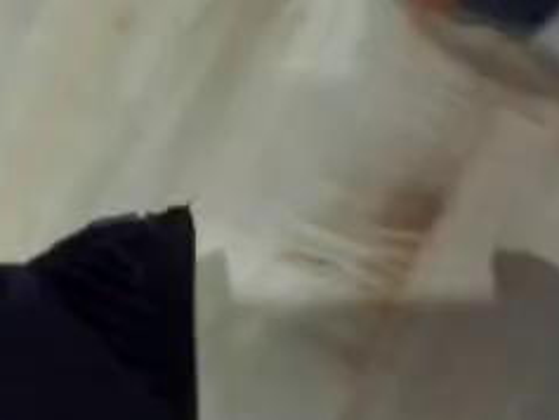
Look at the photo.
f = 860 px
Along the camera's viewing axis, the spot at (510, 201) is 326 mm out.
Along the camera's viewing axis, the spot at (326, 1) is 345 mm out.
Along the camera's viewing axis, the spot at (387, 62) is 339 mm out.
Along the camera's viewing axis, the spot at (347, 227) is 328 mm out.
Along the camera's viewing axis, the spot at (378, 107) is 336 mm out.
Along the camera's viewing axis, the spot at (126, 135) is 340 mm out.
